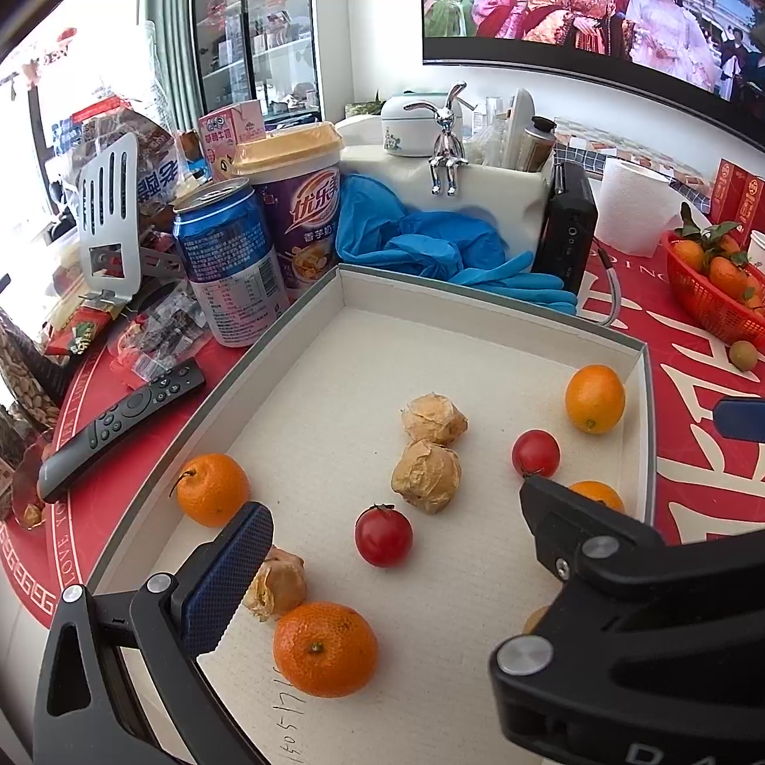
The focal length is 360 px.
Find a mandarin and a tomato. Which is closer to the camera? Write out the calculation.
Mandarin: at (325, 648), depth ~ 9.5 cm
Tomato: at (383, 534), depth ~ 13.0 cm
Comparison: 9.5 < 13.0
Closer: mandarin
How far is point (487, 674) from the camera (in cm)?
11.2
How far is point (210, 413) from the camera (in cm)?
16.2
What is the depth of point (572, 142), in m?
1.065
